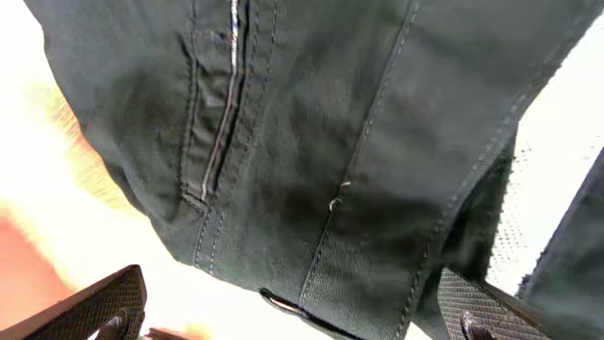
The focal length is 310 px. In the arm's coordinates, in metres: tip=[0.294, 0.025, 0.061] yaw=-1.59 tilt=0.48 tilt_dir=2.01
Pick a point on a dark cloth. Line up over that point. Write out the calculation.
Dark cloth: pixel (311, 234)
Going straight down, the gripper lands at: (332, 219)
Error right in the picture ~ -0.007 m
Error up in the picture ~ -0.008 m
Picture right, in the arm's axes = (cos(yaw), sin(yaw)) = (cos(-1.59), sin(-1.59)) = (-0.019, -1.000)
Picture up, in the arm's axes = (-sin(yaw), cos(yaw)) = (1.000, -0.019)
Move = error right * picture right + error up * picture up = -0.007 * (-0.019, -1.000) + (-0.008) * (1.000, -0.019) = (-0.008, 0.007) m
Goal = tip + move = (0.294, 0.025) + (-0.008, 0.007) = (0.286, 0.032) m
Length of the move = sqrt((-0.008)**2 + 0.007**2) = 0.011 m
Already lined up (within 0.02 m)? 0.011 < 0.02, so yes
